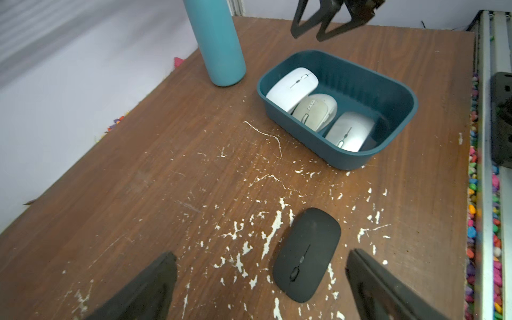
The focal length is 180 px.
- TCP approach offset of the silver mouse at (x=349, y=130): 22 cm.
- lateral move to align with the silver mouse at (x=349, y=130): Right: 15 cm.
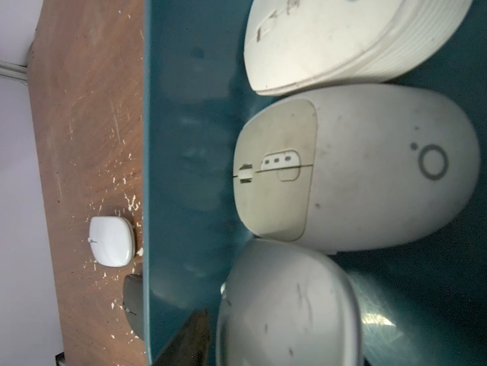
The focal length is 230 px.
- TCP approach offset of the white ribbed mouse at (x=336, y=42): 4 cm.
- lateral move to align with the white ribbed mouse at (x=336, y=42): Right: 3 cm.
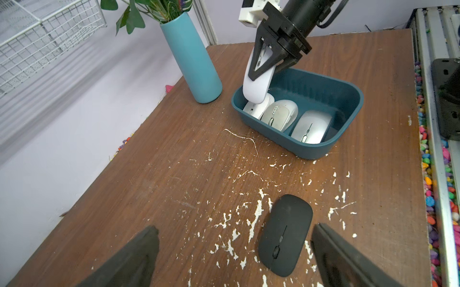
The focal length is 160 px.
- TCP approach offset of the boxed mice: 27 cm.
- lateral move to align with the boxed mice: Right: 10 cm.
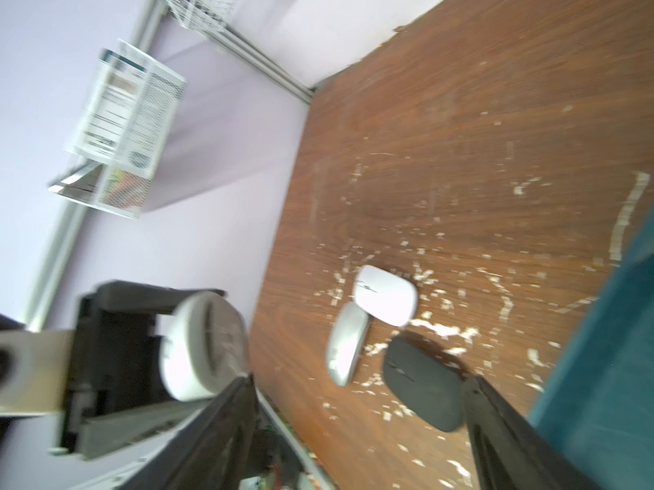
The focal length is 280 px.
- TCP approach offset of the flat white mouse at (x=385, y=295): 22 cm.
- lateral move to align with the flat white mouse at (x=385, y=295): Right: 4 cm.
